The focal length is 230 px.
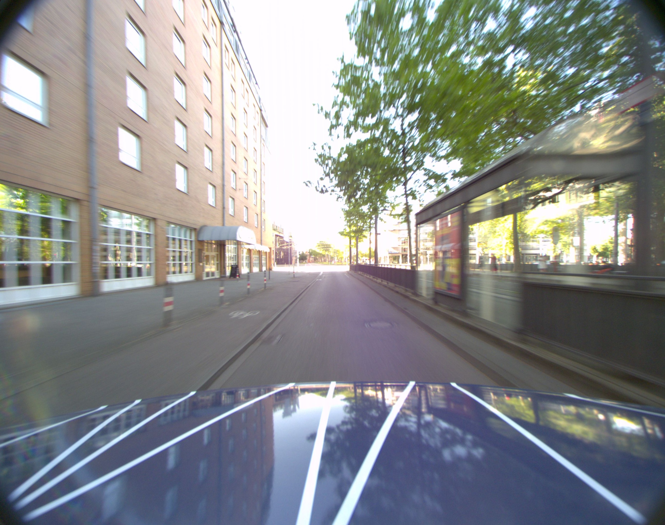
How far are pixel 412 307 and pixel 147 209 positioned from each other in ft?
45.2

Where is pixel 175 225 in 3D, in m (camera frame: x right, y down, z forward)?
(-9.94, -2.45, 14.62)

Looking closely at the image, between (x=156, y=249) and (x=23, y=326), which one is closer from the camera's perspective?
(x=23, y=326)

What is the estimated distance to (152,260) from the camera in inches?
501

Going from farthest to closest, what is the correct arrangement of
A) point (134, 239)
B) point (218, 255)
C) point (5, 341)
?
point (218, 255) → point (134, 239) → point (5, 341)

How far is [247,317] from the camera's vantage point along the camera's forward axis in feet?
22.6

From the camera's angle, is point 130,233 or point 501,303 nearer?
point 501,303

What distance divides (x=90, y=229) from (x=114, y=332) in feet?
21.8

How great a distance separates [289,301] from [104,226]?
340 inches

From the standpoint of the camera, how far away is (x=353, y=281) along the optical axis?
17.0 meters

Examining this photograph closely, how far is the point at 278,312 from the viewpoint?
7813 millimetres

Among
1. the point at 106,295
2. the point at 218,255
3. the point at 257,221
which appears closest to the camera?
the point at 106,295

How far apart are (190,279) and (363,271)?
13215 millimetres

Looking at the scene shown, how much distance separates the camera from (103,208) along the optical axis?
32.1 feet

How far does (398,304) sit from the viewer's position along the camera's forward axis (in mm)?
7674

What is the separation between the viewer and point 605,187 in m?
3.66

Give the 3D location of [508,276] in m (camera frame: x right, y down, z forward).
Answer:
(12.23, 0.79, 16.31)

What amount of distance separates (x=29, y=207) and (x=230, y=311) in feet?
23.9

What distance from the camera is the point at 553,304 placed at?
2702 mm

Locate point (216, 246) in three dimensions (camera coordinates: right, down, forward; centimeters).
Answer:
(-1001, -158, 1989)

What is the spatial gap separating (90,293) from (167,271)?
486 centimetres

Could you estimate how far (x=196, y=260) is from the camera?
1663cm
